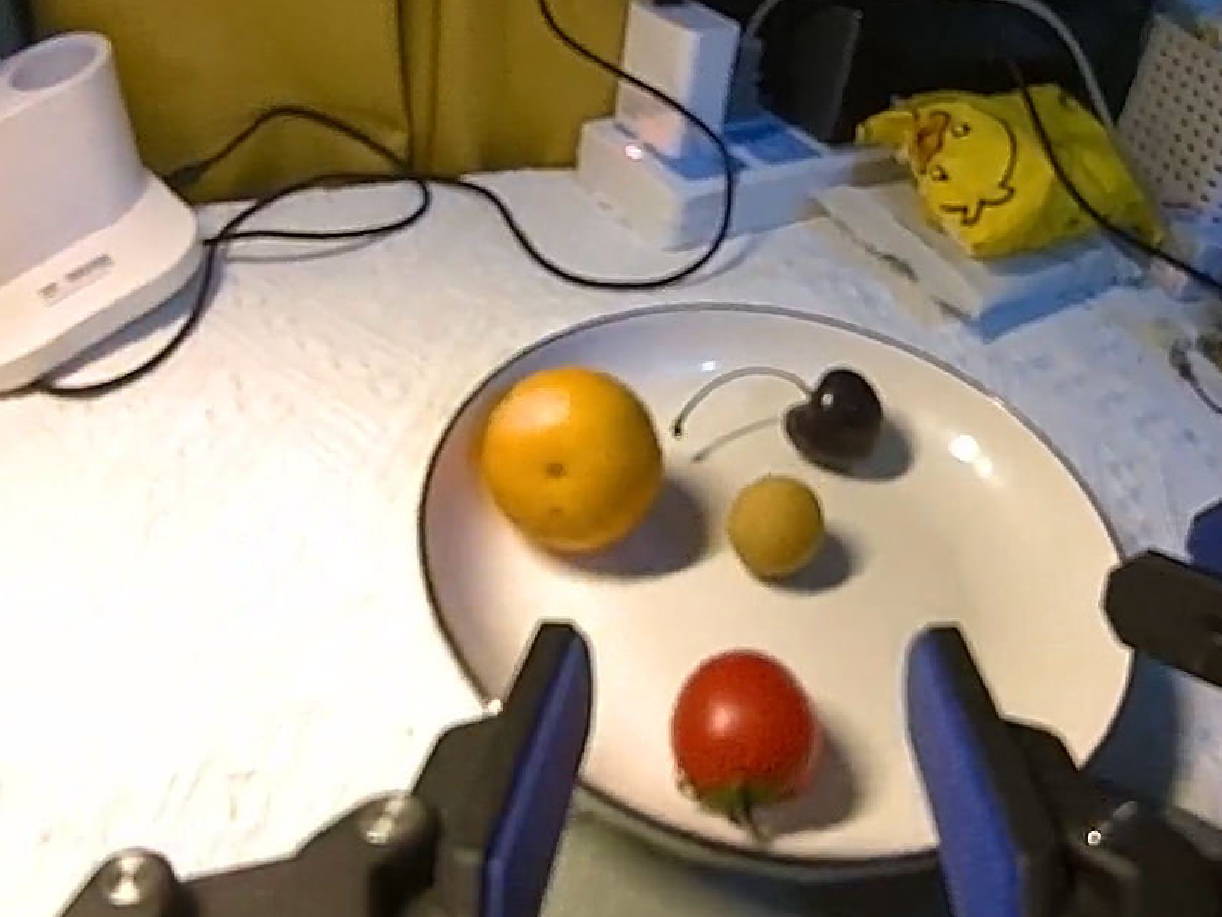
the red tomato at (743, 721) camera distance:
16.8 cm
width across the red tomato at (743, 721):
2.8 cm
the white basket at (1218, 142) distance to camera:
40.7 cm
